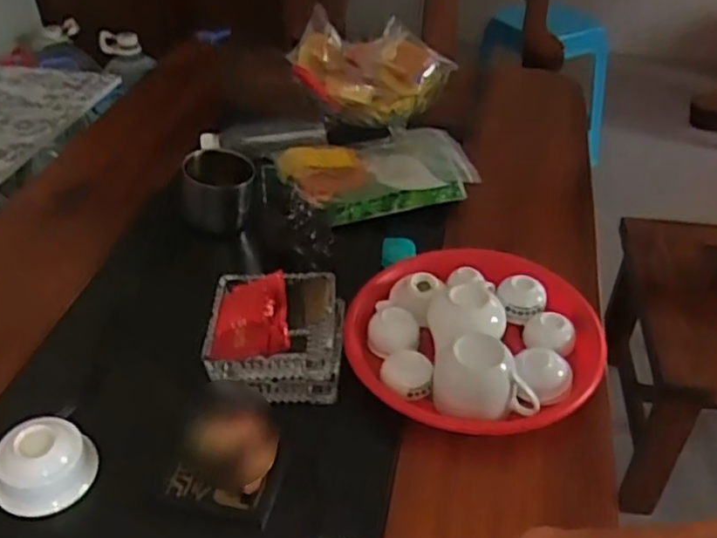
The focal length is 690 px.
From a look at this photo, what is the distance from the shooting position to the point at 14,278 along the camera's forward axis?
32.94 inches

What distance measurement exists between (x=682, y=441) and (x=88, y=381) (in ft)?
3.635

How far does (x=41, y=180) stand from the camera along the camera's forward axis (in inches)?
38.05

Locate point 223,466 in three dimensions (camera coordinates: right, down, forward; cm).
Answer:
(-11.5, 16.8, 58.9)

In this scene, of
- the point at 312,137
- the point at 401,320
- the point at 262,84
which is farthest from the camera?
the point at 262,84

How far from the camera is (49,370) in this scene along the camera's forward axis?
2.295 feet

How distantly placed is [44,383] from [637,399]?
107.6 cm

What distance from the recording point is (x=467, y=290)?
2.238 ft

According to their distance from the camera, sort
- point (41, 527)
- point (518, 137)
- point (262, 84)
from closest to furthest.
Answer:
1. point (41, 527)
2. point (518, 137)
3. point (262, 84)

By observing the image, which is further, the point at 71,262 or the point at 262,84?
the point at 262,84

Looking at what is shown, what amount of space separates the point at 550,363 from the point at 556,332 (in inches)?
1.72

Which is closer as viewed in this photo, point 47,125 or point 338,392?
point 338,392

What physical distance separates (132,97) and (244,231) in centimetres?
35.2

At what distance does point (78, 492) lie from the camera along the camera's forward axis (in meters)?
0.629

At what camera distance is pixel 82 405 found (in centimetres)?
67.2

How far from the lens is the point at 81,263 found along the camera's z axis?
86.3 cm

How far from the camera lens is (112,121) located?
1.054m

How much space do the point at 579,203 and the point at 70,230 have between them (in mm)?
897

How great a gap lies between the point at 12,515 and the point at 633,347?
127.8 cm

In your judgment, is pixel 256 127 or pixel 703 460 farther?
pixel 703 460

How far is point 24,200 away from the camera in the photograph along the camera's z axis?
3.023ft

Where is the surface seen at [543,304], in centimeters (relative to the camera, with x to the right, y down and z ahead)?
(19.8, 3.8, 73.0)

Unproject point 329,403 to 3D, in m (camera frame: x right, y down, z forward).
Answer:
(-0.028, 0.131, 0.669)
